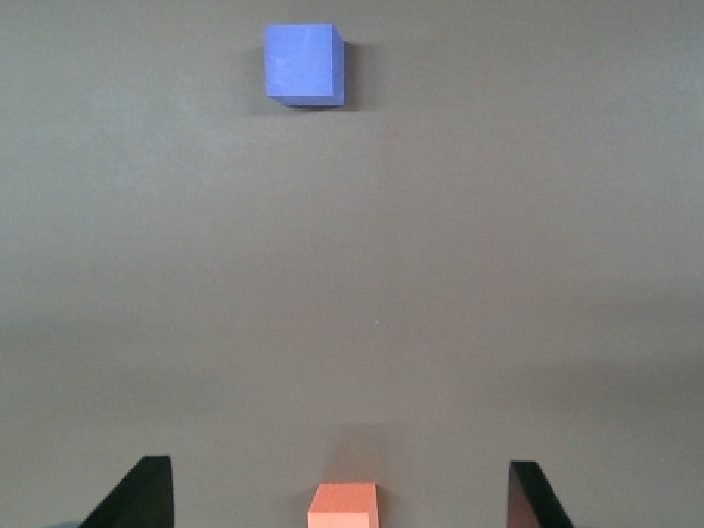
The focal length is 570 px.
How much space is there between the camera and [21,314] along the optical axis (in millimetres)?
628

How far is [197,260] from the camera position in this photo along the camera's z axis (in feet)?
1.945

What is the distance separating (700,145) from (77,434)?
70.3cm

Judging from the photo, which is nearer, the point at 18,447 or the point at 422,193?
the point at 422,193

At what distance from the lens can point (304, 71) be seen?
0.493 meters

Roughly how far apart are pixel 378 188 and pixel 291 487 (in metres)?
0.332

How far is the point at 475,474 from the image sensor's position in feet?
1.919

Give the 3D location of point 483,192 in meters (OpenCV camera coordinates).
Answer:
(0.127, -0.069, 0.544)

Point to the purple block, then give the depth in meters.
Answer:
(303, 64), 0.493 meters

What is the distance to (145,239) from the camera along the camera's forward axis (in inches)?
23.52

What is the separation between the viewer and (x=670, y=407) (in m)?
0.547

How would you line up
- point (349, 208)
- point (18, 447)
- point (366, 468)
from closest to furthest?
point (349, 208) → point (366, 468) → point (18, 447)

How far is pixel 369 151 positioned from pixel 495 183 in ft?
0.409

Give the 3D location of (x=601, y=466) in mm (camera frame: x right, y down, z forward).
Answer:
(254, 207, 565)

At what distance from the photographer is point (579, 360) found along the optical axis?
553 millimetres

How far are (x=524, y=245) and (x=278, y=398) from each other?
297mm

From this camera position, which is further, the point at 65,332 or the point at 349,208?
the point at 65,332

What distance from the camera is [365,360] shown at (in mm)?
584
